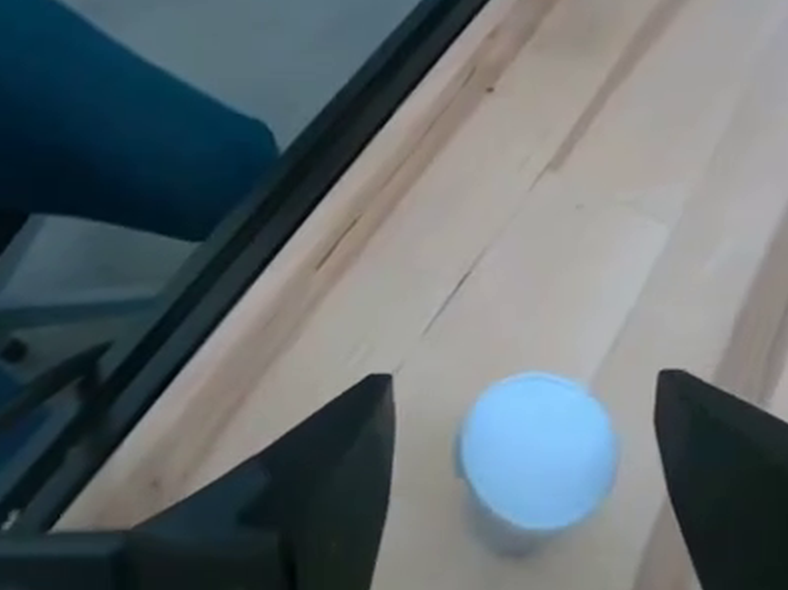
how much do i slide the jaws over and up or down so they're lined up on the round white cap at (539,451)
right by 0.4 centimetres, down by 0.6 centimetres
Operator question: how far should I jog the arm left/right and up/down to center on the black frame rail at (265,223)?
left by 6.7 centimetres, up by 0.4 centimetres
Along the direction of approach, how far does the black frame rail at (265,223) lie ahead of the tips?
9.7 centimetres
